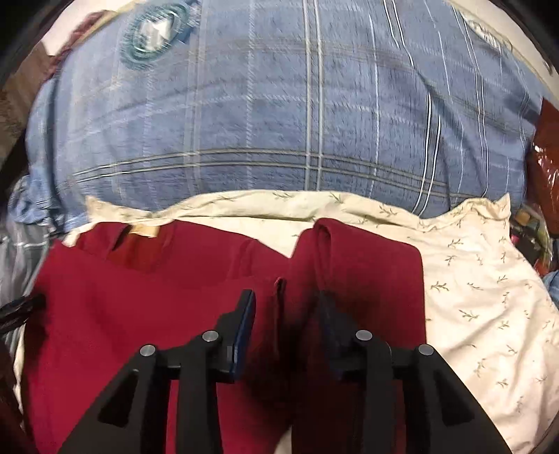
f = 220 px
how far away is the spot at pixel 231,108 from the spot at pixel 401,320
A. 13.6 centimeters
B. 27.8 centimeters
Answer: B
In the actual world, the spot at pixel 228,277 is how far from the spot at pixel 379,182?
A. 7.2 centimeters
B. 20.7 centimeters
C. 12.2 centimeters
D. 4.3 centimeters
Answer: B
Of the spot at pixel 379,182 and the spot at pixel 401,320, which sits deeper in the scene?
A. the spot at pixel 401,320
B. the spot at pixel 379,182
Answer: B
